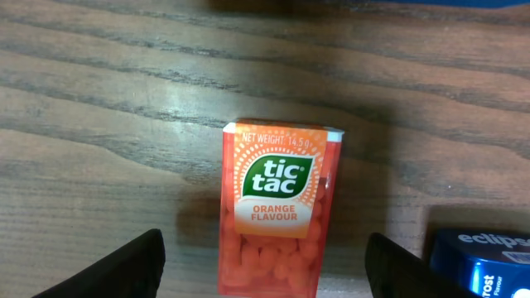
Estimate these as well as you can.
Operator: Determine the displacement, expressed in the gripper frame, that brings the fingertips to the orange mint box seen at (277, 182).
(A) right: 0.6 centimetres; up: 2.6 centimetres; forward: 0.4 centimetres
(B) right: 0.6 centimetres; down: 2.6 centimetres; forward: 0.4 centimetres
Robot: A
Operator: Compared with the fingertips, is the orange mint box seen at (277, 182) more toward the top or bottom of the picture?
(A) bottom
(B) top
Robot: B
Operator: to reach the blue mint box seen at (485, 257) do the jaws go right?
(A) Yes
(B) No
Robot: A
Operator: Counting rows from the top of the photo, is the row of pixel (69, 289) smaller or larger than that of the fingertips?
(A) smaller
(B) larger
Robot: B
